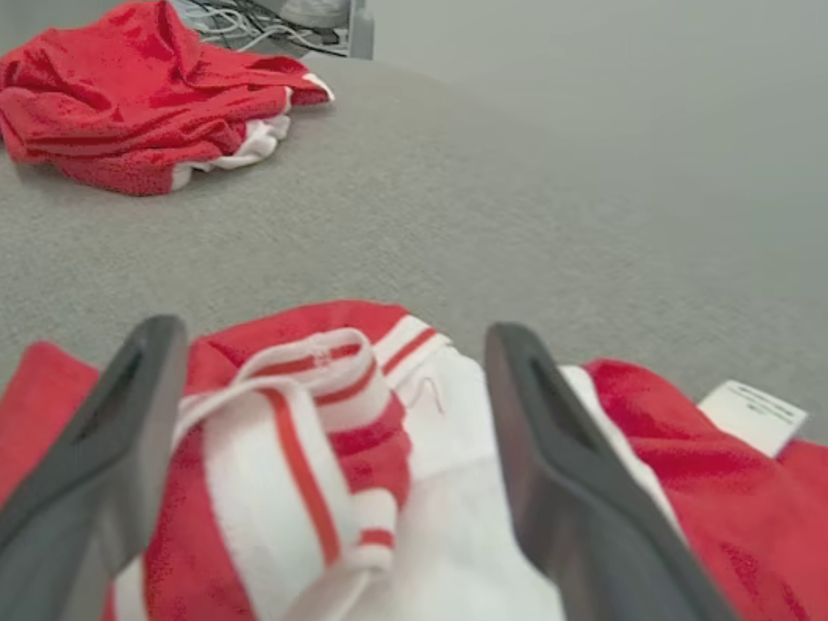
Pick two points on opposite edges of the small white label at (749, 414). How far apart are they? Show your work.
True span ≈ 2.8 cm
Opposite edges: (710, 395), (792, 436)
Span in pixels = √((792 − 710)² + (436 − 395)²) = 92 px
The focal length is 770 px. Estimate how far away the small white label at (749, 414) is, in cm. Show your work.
Depth = focal length × true span ÷ span in pixels = 770 × 2.8 ÷ 92 = 23.4 cm
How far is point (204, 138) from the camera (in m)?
0.379
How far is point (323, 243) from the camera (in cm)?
34.4
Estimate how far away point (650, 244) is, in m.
0.367
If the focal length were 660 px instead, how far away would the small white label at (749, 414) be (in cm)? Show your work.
Depth = focal length × true span ÷ span in pixels = 660 × 2.8 ÷ 92 = 20.1 cm
